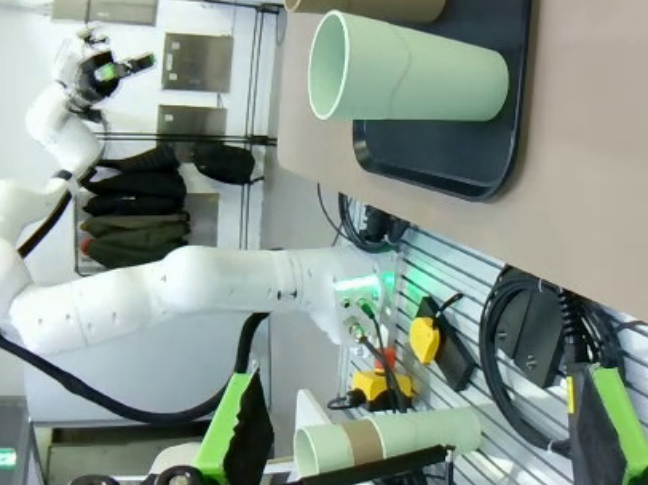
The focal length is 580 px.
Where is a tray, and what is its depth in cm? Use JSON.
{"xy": [462, 160], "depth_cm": 56.3}
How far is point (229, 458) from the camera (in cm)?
11.3
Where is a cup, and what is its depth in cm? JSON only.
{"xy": [372, 69], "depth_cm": 42.0}
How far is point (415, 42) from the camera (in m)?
0.45
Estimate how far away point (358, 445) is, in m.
0.68
